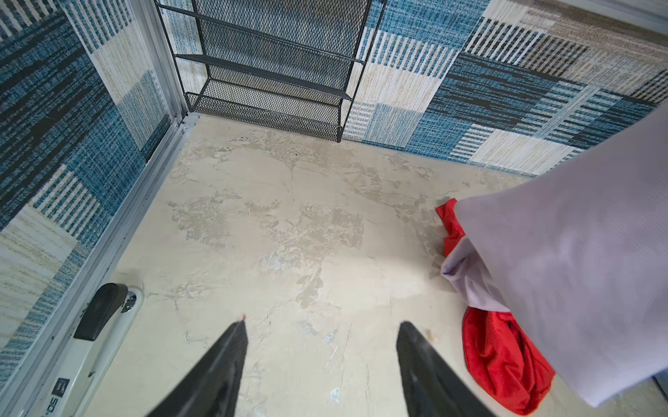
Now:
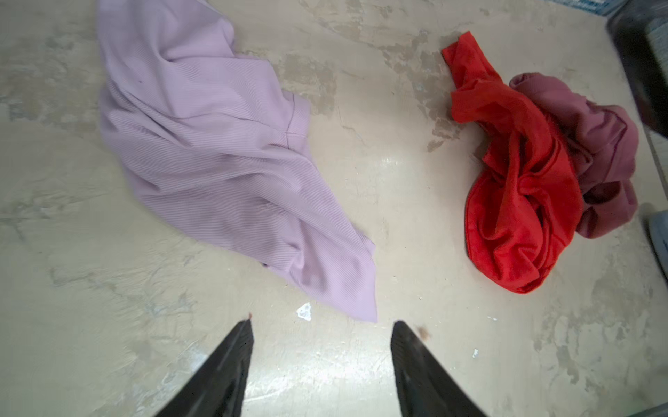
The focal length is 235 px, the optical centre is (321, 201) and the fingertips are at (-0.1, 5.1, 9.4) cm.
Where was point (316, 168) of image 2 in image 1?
[347, 283]
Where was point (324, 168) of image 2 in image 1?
[353, 284]
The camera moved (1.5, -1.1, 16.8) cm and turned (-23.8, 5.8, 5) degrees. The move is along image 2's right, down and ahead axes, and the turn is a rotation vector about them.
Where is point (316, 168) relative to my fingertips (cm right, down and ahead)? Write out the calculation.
Same point in image 1: (347, 283)
Lens distortion: small, but non-square pixels can throw off triangulation
Estimated depth ≈ 27.1 cm
Right of the camera = (x − centre x) × depth / focal length = (316 − 321) × 27.1 / 235 = -0.6 cm
Down from the camera = (y − centre y) × depth / focal length = (168 − 201) × 27.1 / 235 = -3.8 cm
From the fingertips = (right, down, depth) − fingertips = (-0.6, -3.8, 27.1) − (-0.1, 5.1, 9.4) = (-0.5, -8.9, 17.7) cm
Between the fingers? no
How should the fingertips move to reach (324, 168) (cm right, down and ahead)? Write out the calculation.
Same point in image 1: (353, 284)
Lens distortion: small, but non-square pixels can throw off triangulation
Estimated depth ≈ 30.0 cm
Right of the camera ≈ 0.3 cm
Down from the camera ≈ -4.0 cm
From the fingertips = (right, down, depth) − fingertips = (0.3, -4.0, 30.0) − (-0.1, 5.1, 9.4) = (0.4, -9.1, 20.6) cm
Between the fingers? no
